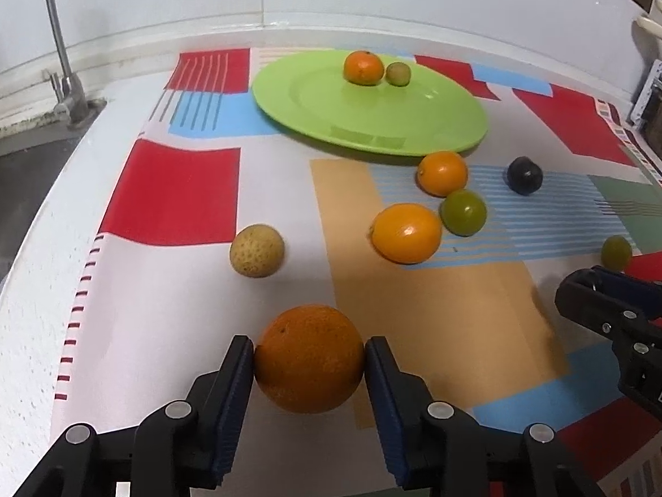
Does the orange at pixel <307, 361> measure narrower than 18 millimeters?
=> No
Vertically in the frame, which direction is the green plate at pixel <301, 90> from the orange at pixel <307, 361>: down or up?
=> Up
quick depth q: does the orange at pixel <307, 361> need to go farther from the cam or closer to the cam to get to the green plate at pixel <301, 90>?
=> Farther
